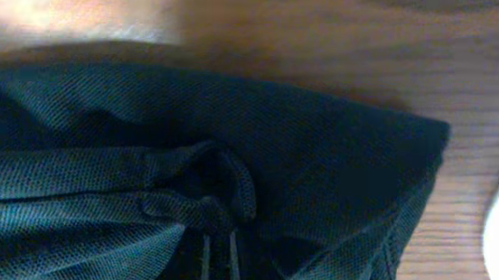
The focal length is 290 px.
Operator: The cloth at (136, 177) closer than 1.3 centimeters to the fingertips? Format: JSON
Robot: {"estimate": false}
